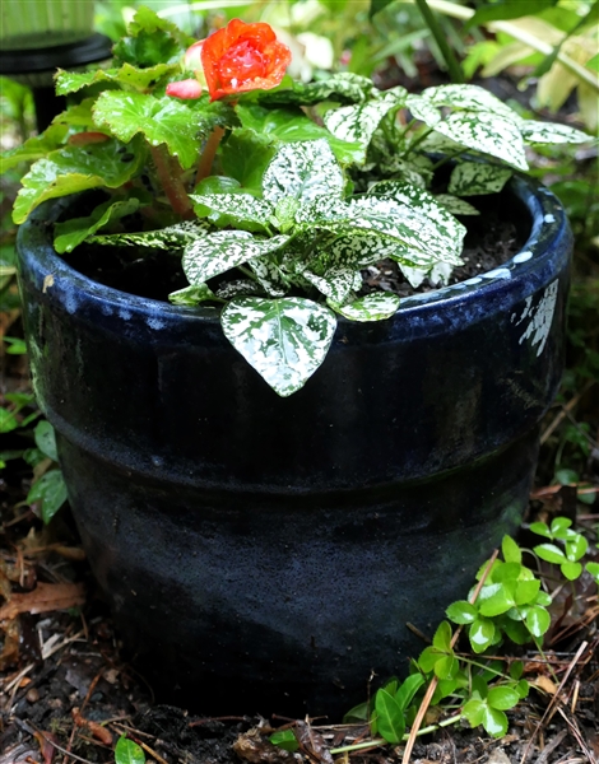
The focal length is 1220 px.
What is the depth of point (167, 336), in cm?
62.5
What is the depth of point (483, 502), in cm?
71.1
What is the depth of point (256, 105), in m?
0.738
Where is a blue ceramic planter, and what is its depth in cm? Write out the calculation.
Position in the image: (297, 474)
Endpoints: (79, 523), (549, 401)
Apparent size = √((549 − 79)² + (523 − 401)²) = 486 px
Real size ≈ 26.7 cm
Distance = focal length × real size / apparent size = 1220 × 26.7 / 486 = 67.0 cm
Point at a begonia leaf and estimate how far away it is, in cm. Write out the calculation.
Position in the image: (77, 173)
Endpoints: (17, 196), (143, 149)
Apparent size = √((143 − 17)² + (196 − 149)²) = 134 px
Real size ≈ 7.8 cm
Distance = focal length × real size / apparent size = 1220 × 7.8 / 134 = 71.0 cm
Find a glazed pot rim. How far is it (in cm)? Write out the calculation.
Position in the image: (411, 307)
Endpoints: (21, 265), (560, 250)
Apparent size = √((560 − 21)² + (265 − 250)²) = 539 px
Real size ≈ 30.0 cm
Distance = focal length × real size / apparent size = 1220 × 30.0 / 539 = 67.9 cm
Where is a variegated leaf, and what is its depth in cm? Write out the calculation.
Position in the image: (158, 237)
Endpoints: (92, 242), (209, 228)
Apparent size = √((209 − 92)² + (242 − 228)²) = 118 px
Real size ≈ 6.4 cm
Distance = focal length × real size / apparent size = 1220 × 6.4 / 118 = 66.2 cm
